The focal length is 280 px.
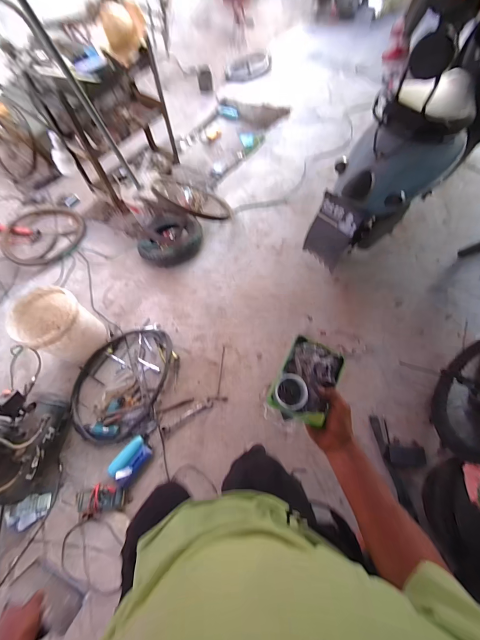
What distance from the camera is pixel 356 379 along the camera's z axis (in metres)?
1.514

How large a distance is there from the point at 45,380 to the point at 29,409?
0.287 meters

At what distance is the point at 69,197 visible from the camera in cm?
228.4

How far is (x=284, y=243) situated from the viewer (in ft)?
5.980

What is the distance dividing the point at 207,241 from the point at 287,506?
1.619m

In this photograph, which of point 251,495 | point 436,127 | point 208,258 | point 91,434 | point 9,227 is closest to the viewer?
point 251,495

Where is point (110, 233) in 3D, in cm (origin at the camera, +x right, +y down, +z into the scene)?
(-93.8, -62.7, 202.4)

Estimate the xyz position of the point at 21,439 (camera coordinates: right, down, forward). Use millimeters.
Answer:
(-932, 511, 1195)

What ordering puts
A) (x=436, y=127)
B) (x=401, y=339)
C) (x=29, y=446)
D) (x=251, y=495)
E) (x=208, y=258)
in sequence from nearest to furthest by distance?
(x=251, y=495), (x=436, y=127), (x=29, y=446), (x=401, y=339), (x=208, y=258)

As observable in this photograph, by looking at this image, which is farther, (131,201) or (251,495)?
(131,201)

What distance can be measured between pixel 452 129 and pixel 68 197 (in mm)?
2569

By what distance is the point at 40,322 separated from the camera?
56.42 inches

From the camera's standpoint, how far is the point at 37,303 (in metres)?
1.421

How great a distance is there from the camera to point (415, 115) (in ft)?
3.474

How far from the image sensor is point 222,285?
1.711 m

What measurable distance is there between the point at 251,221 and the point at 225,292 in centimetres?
56.7

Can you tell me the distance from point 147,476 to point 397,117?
1.870 m

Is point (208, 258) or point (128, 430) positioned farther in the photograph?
point (208, 258)

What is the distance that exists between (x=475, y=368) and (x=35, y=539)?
7.158ft

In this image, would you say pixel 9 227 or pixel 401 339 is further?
pixel 9 227

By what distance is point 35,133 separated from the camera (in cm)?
212.6

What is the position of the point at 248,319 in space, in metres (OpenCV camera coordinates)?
(0.048, -0.001, 1.642)

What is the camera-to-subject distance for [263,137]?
2.328 metres
